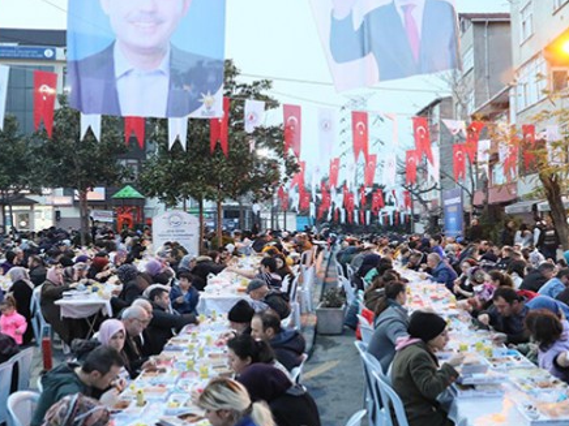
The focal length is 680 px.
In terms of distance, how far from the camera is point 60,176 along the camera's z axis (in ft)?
113

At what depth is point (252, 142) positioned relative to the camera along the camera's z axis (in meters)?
24.5

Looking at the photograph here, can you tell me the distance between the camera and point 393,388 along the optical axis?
16.0 feet

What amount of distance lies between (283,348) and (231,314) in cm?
76

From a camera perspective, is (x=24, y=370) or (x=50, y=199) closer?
(x=24, y=370)

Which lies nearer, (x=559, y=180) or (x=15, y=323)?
(x=15, y=323)

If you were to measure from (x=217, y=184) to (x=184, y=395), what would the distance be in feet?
61.6

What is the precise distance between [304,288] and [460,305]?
5.59 metres

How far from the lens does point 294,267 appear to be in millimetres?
14562

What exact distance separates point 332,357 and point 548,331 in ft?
14.9

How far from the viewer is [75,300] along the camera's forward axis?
1006 centimetres

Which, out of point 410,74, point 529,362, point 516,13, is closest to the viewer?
point 529,362

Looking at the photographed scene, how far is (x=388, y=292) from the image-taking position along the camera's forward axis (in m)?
7.17

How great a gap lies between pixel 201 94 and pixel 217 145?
40.0ft

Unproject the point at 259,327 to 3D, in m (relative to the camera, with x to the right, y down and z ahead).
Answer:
(-0.22, 0.99, 5.82)

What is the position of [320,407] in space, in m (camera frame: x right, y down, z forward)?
(0.38, 2.10, 7.29)

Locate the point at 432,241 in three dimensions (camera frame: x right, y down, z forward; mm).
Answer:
(4875, 963, 22908)

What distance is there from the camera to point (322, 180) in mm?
46171

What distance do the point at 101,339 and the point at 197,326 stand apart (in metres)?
2.10

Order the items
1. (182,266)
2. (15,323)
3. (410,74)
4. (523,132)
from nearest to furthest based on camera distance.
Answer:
1. (15,323)
2. (410,74)
3. (182,266)
4. (523,132)

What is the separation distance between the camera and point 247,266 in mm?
14297

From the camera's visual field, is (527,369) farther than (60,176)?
No

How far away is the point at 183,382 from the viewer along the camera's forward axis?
5.28 metres
